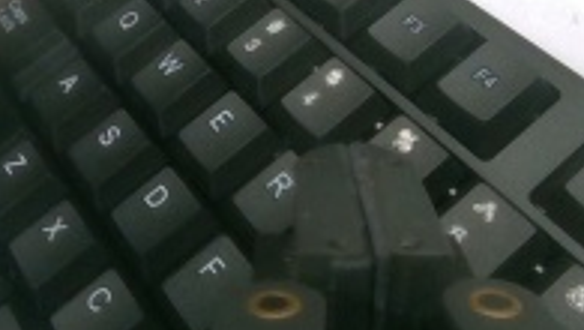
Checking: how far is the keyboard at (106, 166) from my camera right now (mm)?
127 millimetres from the camera.
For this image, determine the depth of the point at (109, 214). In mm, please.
Roughly 123 millimetres.
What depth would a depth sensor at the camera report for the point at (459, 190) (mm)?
It's roughly 109 millimetres from the lens.
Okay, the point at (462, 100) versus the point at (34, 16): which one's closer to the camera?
The point at (462, 100), I think.
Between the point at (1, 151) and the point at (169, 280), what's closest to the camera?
Closer: the point at (169, 280)
